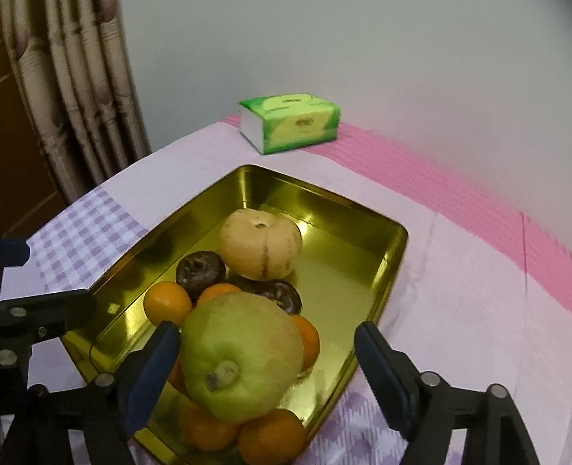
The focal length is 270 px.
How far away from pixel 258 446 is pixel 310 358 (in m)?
0.065

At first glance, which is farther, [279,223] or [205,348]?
[279,223]

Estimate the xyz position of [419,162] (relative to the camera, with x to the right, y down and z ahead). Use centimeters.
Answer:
(21.9, -11.7, 38.8)

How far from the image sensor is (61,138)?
670 millimetres

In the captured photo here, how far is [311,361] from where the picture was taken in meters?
0.154

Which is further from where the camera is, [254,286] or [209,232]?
[209,232]

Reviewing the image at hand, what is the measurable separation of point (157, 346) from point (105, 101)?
1.056 m

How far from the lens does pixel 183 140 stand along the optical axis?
413 mm

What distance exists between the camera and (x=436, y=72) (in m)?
0.308

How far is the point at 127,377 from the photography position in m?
0.064

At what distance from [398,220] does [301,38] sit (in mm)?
379

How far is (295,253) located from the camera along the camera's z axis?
0.201 meters

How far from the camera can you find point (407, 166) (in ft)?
1.225

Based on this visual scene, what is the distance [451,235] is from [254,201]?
23.6 centimetres

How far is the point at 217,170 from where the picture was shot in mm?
343

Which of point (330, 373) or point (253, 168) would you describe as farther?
point (253, 168)

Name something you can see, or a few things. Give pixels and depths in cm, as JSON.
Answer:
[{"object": "oranges", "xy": [271, 439], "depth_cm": 10.4}, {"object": "green pear", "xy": [240, 356], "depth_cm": 9.5}]

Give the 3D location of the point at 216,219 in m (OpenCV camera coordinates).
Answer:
(-0.069, -0.014, 0.263)
